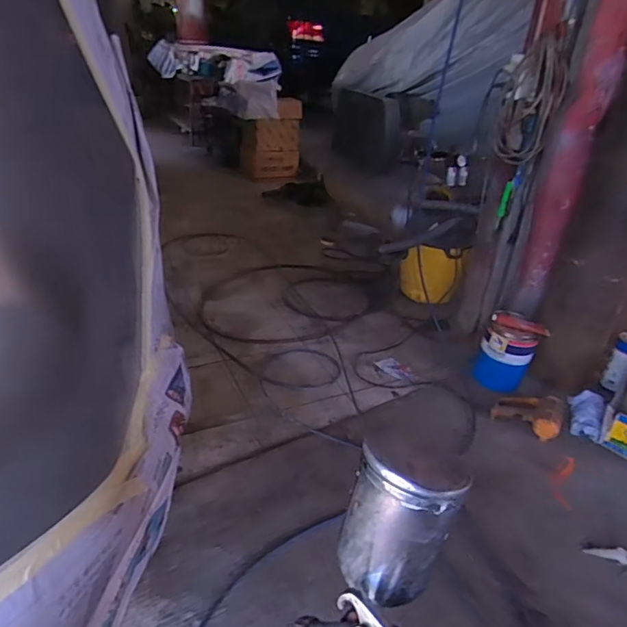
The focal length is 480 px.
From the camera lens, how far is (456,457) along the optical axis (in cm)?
135.7

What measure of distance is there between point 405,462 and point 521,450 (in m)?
0.353

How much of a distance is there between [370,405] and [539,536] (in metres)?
0.579

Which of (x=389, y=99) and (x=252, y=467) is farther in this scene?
(x=389, y=99)

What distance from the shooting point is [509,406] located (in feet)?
5.123

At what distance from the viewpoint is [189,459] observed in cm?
125.1

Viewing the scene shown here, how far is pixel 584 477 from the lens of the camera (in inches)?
52.39

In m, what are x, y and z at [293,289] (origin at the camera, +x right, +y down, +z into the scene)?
(-0.090, -0.109, 2.160)

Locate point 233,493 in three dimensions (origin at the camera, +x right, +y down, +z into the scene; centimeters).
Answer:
(-19.5, 43.9, 117.8)

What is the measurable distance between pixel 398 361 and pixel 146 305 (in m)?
1.263

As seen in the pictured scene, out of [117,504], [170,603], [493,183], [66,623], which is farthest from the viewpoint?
[493,183]

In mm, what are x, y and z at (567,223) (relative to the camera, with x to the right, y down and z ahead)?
(819, -290, 1553)

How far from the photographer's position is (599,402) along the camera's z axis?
5.160 feet

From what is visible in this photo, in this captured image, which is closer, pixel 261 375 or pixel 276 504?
pixel 276 504

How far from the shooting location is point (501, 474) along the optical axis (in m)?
1.286

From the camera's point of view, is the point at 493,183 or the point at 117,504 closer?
the point at 117,504

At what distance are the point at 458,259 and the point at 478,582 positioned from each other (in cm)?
124.7

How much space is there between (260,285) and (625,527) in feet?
5.193

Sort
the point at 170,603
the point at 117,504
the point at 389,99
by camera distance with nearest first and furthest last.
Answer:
the point at 117,504, the point at 170,603, the point at 389,99

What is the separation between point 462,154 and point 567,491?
5.497 feet

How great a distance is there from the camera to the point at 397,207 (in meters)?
2.438

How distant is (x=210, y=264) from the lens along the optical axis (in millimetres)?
2451

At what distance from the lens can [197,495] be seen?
115.7 cm
